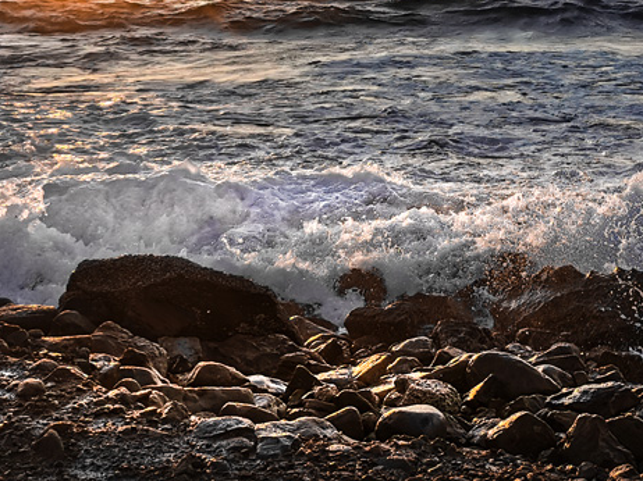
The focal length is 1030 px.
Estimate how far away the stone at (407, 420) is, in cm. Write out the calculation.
Edge pixels: (375, 428), (449, 424)
Real size ≈ 28.4 cm
Size in the image = √((449 - 375)² + (428 - 424)²) = 74 px
Distance = focal length × real size / size in the image = 1030 × 28.4 / 74 = 395.3 cm
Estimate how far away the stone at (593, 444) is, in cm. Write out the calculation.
Edge pixels: (563, 454), (632, 454)
Real size ≈ 25.5 cm
Size in the image = 632 - 563 = 69 px
Distance = focal length × real size / size in the image = 1030 × 25.5 / 69 = 380.7 cm
